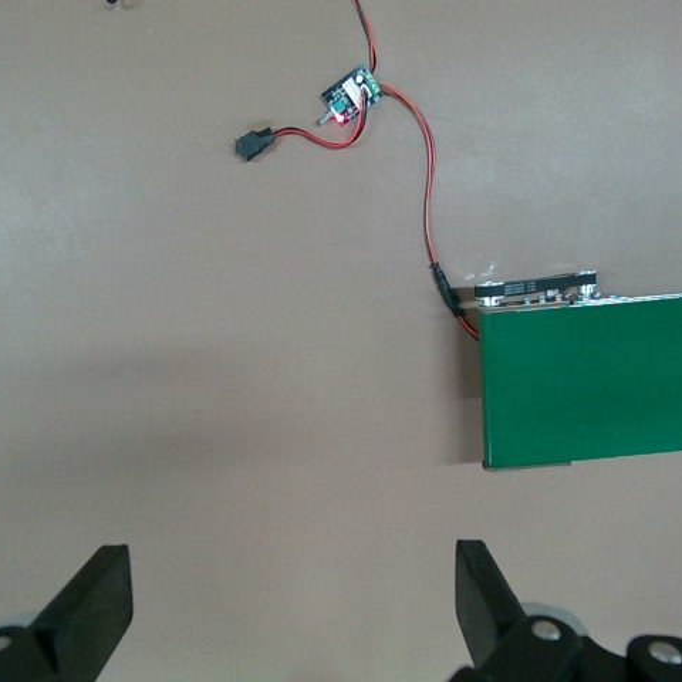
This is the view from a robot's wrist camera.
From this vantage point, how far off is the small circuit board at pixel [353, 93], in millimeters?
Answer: 513 millimeters
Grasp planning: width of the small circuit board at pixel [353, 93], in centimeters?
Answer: 3 centimeters
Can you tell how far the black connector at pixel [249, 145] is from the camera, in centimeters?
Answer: 52 centimeters
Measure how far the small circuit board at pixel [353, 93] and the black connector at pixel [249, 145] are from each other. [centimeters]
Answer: 11 centimeters
